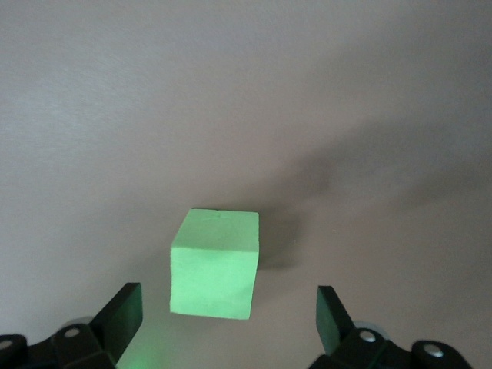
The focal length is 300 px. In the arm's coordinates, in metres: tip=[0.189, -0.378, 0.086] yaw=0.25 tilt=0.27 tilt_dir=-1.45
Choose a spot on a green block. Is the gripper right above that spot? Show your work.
Green block: at (216, 244)
Where the gripper would land: (234, 265)
Error right in the image ≈ -0.013 m
Error up in the image ≈ 0.010 m
Image right, in the arm's axes = (cos(yaw), sin(yaw)) = (cos(0.25), sin(0.25)) = (0.969, 0.247)
Image up, in the arm's axes = (-sin(yaw), cos(yaw)) = (-0.247, 0.969)
Move = error right × image right + error up × image up = -0.013 × (0.969, 0.247) + 0.010 × (-0.247, 0.969) = (-0.015, 0.006) m
Target = tip + move = (0.189, -0.378) + (-0.015, 0.006) = (0.174, -0.372) m
Length of the move = √((-0.015)² + 0.006²) = 0.016 m
Lined up (within 0.02 m)? 0.016 < 0.02, so yes
